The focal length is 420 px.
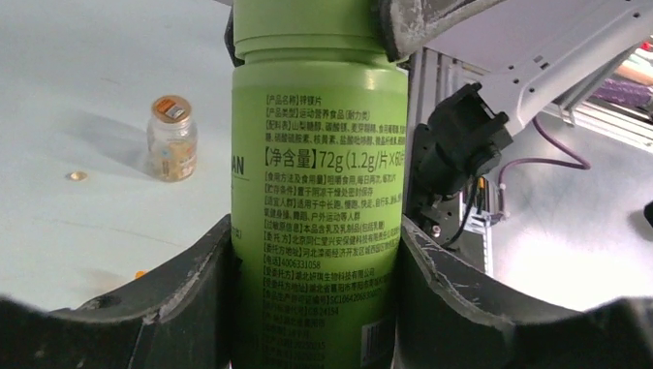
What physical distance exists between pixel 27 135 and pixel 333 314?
492 mm

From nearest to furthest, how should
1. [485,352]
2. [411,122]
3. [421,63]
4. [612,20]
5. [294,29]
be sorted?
[485,352], [294,29], [612,20], [411,122], [421,63]

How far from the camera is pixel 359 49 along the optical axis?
9.7cm

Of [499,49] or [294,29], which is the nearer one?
[294,29]

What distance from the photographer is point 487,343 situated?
62 mm

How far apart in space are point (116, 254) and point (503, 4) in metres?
0.67

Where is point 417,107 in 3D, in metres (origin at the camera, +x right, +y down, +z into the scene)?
(0.144, -0.122, 0.659)

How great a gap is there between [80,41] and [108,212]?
0.28 m

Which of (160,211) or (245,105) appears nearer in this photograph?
(245,105)

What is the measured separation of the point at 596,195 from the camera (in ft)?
2.14

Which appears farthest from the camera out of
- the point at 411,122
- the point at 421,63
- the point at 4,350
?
the point at 421,63

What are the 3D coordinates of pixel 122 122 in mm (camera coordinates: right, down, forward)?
(-246, -75, 497)

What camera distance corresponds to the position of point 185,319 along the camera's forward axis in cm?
8.2

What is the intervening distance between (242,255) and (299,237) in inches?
0.75

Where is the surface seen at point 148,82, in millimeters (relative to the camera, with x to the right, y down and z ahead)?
(-235, -134, 543)

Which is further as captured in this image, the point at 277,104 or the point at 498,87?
the point at 498,87

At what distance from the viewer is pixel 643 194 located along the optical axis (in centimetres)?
68.8

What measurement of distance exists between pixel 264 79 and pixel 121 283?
36.6cm

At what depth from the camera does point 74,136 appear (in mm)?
469

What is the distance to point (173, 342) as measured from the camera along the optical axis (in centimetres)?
7.7

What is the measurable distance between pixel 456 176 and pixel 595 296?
0.24 meters

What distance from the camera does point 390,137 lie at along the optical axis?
0.10m

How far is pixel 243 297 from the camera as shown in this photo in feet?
0.36
